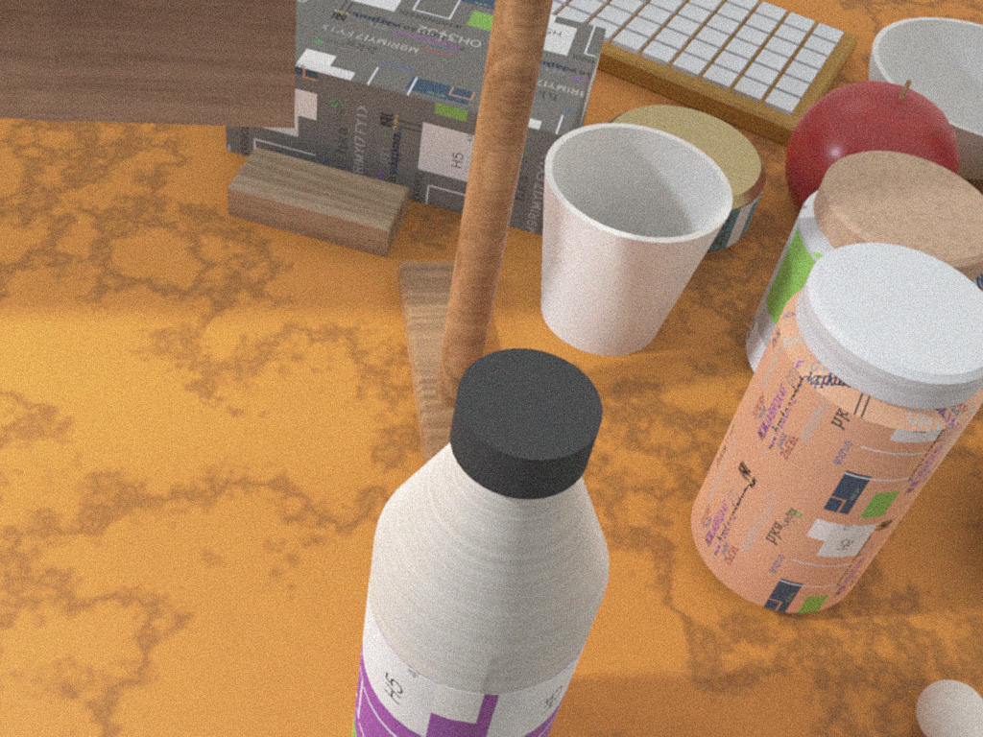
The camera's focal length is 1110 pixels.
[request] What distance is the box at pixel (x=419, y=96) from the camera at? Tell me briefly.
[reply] About 19.7 inches from the camera.
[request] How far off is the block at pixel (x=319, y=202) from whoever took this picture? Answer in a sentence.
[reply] I'd say 19.9 inches.
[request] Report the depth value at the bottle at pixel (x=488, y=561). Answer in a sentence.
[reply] Its depth is about 9.2 inches.
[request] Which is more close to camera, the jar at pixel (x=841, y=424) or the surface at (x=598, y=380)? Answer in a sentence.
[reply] That's the jar at pixel (x=841, y=424).
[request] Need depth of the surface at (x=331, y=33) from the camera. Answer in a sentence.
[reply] It's about 20.7 inches away.
